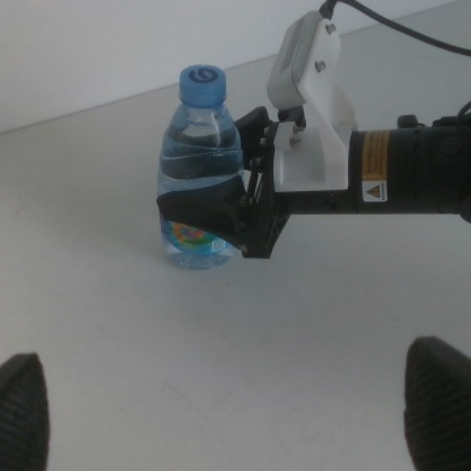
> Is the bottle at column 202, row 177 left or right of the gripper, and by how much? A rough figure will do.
That's 1 centimeter to the left.
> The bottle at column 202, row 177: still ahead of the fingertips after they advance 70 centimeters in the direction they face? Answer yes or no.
No
